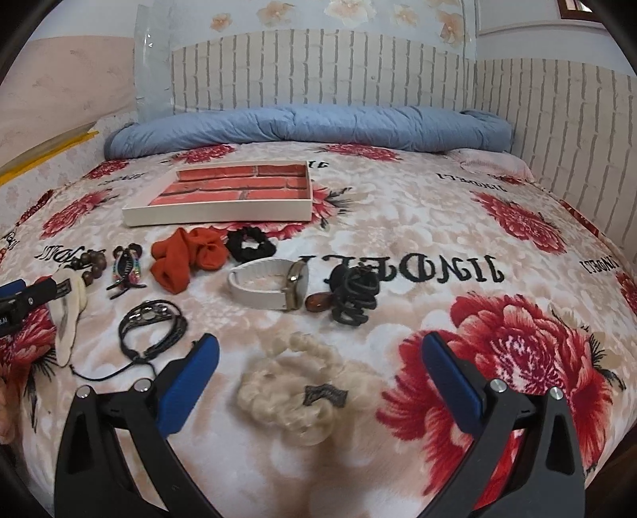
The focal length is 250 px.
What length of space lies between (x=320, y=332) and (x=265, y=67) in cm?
141.7

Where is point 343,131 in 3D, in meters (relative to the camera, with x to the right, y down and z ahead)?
(0.092, -0.506, 0.859)

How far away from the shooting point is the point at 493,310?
0.690 ft

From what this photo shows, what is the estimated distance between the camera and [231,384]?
145 millimetres

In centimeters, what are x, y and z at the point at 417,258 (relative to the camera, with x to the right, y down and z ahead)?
(12.2, -0.4, 28.9)

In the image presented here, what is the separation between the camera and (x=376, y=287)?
0.610 feet

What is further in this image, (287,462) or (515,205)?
(515,205)

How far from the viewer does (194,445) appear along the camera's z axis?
0.103m

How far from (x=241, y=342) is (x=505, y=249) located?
0.402m

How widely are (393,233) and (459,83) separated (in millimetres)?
1433

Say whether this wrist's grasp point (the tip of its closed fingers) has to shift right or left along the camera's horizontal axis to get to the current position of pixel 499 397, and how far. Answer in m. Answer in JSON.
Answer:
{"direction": "right", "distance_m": 0.057}

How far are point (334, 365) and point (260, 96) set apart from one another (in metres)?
1.426

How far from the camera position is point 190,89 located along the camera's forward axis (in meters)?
1.037

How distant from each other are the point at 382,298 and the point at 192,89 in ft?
5.109

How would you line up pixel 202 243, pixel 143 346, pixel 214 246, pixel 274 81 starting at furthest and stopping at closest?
pixel 274 81
pixel 214 246
pixel 202 243
pixel 143 346

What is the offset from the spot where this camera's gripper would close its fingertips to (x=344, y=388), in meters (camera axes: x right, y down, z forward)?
(0.015, 0.044, 0.011)

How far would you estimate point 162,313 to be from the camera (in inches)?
7.35

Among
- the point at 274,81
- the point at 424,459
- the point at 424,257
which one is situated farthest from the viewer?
the point at 274,81

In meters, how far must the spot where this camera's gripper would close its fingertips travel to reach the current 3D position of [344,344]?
0.068

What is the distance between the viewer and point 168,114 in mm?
1099

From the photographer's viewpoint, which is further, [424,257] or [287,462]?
[424,257]

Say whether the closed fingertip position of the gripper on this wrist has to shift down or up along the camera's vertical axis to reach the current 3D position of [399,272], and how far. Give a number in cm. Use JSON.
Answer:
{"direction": "up", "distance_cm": 2.4}

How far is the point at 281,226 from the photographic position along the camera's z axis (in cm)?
35.5

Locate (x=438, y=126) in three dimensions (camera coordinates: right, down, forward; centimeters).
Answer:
(48.8, -55.2, 81.2)

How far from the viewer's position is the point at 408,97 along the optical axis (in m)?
1.111

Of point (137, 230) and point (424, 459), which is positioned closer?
point (424, 459)

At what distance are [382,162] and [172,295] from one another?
2.106ft
